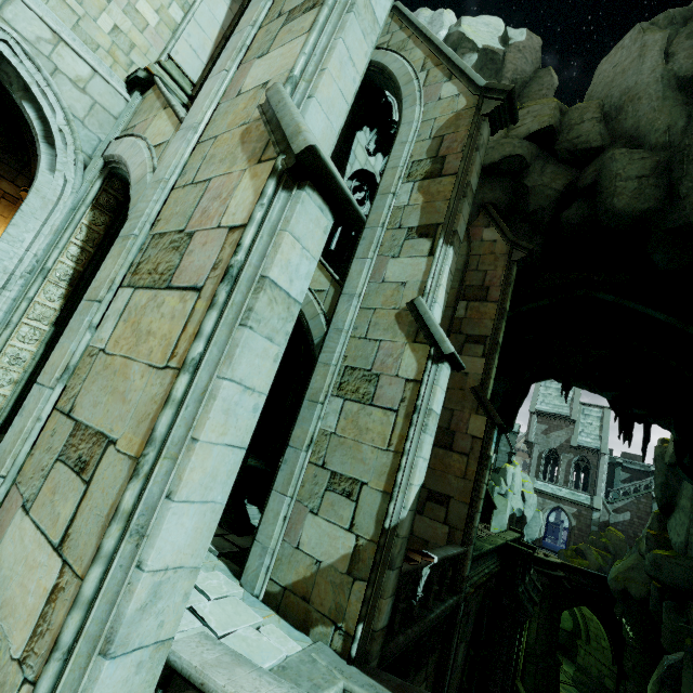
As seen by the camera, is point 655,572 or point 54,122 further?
point 655,572

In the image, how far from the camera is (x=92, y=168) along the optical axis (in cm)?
637

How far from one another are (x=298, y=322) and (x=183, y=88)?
605cm

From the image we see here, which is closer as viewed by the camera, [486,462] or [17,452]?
[17,452]

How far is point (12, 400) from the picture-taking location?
5.68m

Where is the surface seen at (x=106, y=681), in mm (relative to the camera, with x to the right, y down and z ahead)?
(-1399, 1955, 2021)

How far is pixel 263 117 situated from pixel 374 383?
15.0ft

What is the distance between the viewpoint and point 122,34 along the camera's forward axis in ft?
22.6

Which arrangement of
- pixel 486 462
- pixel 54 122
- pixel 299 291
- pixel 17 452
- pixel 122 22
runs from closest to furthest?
1. pixel 299 291
2. pixel 17 452
3. pixel 54 122
4. pixel 122 22
5. pixel 486 462

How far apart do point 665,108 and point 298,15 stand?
1324cm

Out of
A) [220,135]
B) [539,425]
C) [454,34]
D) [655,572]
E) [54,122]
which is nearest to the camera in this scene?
[220,135]

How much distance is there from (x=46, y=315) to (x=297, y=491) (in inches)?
209

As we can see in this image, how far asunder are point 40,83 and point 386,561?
9.52 metres

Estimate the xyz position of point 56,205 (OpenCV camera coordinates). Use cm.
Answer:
(-504, -246, 603)

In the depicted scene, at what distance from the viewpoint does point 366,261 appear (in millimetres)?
7820

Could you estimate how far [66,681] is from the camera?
1987mm

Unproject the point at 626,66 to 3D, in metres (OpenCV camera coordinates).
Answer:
(10.22, -10.22, 12.66)

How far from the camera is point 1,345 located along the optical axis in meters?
5.50

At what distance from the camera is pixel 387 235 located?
7922mm

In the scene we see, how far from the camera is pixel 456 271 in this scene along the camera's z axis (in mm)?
13359

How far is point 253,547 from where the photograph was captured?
6434 millimetres

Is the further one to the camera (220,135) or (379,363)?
(379,363)

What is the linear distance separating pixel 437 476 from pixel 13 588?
1018cm
